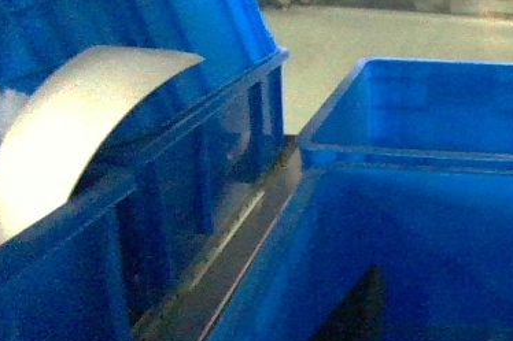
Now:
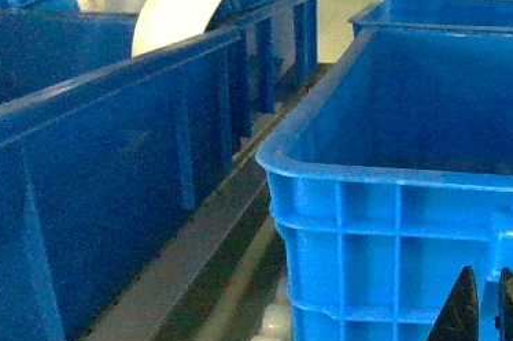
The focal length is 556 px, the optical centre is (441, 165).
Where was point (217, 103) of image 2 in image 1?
[101, 282]
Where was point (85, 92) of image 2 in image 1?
out of view
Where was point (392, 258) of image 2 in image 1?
out of view
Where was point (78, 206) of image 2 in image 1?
out of view
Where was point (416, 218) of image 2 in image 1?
out of view
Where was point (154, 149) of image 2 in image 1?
out of view
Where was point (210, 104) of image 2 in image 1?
[87, 291]
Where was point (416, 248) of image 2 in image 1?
out of view
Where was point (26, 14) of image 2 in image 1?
out of view
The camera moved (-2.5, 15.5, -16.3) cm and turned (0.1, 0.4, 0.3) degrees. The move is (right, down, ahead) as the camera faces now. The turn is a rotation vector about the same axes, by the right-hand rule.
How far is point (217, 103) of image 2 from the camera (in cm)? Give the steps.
Match in image 1: (101, 282)
Lens distortion: small
Without the rotation = (101, 282) rotated by (-0.1, -0.4, -0.3) degrees = (96, 285)
Parallax in y = 285 - 103 = 182 px
Pixels from centre = 285 - 165 = 120 px
Depth = (focal length * move down - pixels from centre * move ahead) / parallax = (556 * 15.5 - 120 * (-16.3)) / 182 = (8618 - (-1956)) / 182 = 10574 / 182 = 58.1 cm
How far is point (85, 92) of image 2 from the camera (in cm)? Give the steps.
Match in image 1: out of view, so can't triangulate
Depth by eye ~ 33.8 cm
